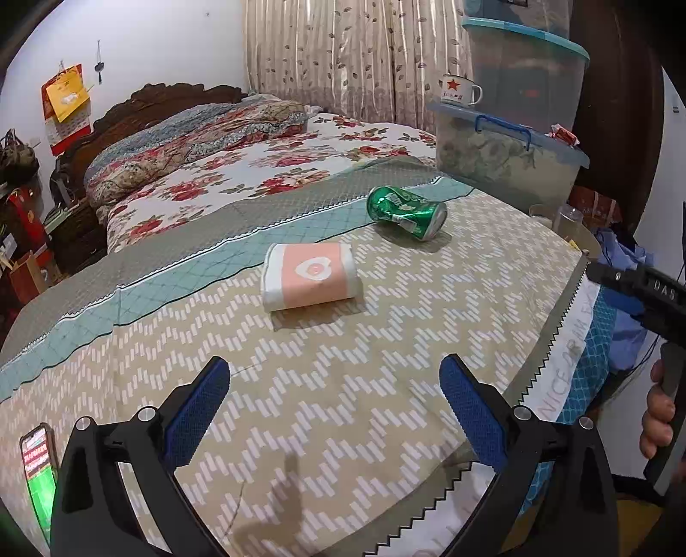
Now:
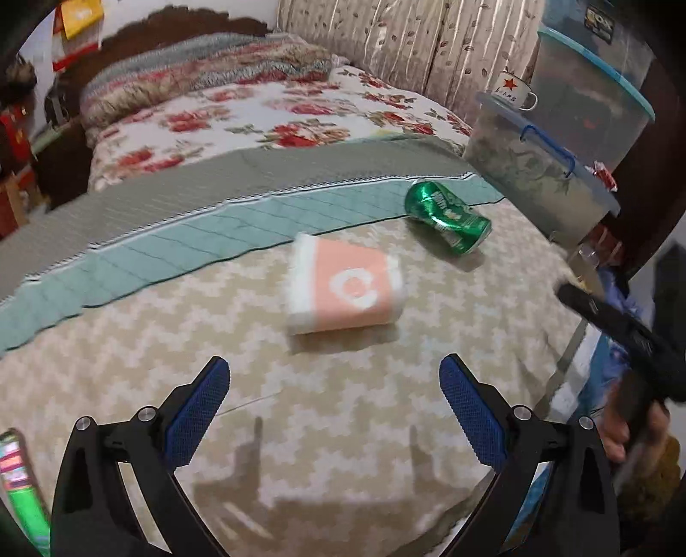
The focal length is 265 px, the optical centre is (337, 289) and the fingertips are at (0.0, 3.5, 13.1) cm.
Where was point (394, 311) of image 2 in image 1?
[348, 279]
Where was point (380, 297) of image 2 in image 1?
[335, 270]
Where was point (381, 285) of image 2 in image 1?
[336, 263]
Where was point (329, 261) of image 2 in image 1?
[294, 256]
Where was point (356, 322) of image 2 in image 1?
[321, 295]
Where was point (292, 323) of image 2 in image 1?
[266, 301]
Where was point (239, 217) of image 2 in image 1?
[234, 249]
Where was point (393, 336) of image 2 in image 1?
[362, 308]
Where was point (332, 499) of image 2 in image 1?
[314, 448]
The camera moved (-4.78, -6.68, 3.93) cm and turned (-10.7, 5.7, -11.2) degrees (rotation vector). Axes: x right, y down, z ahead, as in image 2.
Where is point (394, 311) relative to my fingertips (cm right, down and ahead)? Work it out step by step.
Same point in image 1: (348, 279)
Lens distortion: small
Corrected for the turn = (348, 279) rotated by (10.7, -5.7, 11.2) degrees = (328, 229)
Parallax in y = 229 − 311 = -82 px
Pixels from centre = 229 − 289 = -60 px
Depth = (focal length × move down − pixels from centre × move ahead) ÷ parallax = (265 × (-6.68) − (-60) × 3.93) ÷ (-82) = (-1770.2 − (-235.8)) ÷ (-82) = -1534.4 ÷ (-82) = 18.7 cm
Right of the camera = (x − centre x) × depth ÷ focal length = (394 − 337) × 18.7 ÷ 265 = 4.0 cm
Down from the camera = (y − centre y) × depth ÷ focal length = (311 − 289) × 18.7 ÷ 265 = 1.6 cm
Offset = (right, down, depth) − fingertips = (4.0, 1.6, 18.7) − (0.0, 3.5, 13.1) = (4.0, -1.9, 5.6) cm
If I closed now, would that point be between the fingertips? no
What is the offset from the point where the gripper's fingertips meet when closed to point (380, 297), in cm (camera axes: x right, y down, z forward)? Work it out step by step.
Same point in image 1: (335, 270)
Lens distortion: small
Corrected for the turn = (335, 270) rotated by (10.7, -5.7, 11.2) degrees = (317, 216)
Parallax in y = 216 − 297 = -81 px
Pixels from centre = 216 − 289 = -73 px
Depth = (focal length × move down − pixels from centre × move ahead) ÷ parallax = (265 × (-6.68) − (-73) × 3.93) ÷ (-81) = (-1770.2 − (-286.89)) ÷ (-81) = -1483.31 ÷ (-81) = 18.3 cm
Right of the camera = (x − centre x) × depth ÷ focal length = (380 − 337) × 18.3 ÷ 265 = 3.0 cm
Down from the camera = (y − centre y) × depth ÷ focal length = (297 − 289) × 18.3 ÷ 265 = 0.6 cm
Offset = (right, down, depth) − fingertips = (3.0, 0.6, 18.3) − (0.0, 3.5, 13.1) = (3.0, -2.9, 5.2) cm
If I closed now, would that point be between the fingertips? no
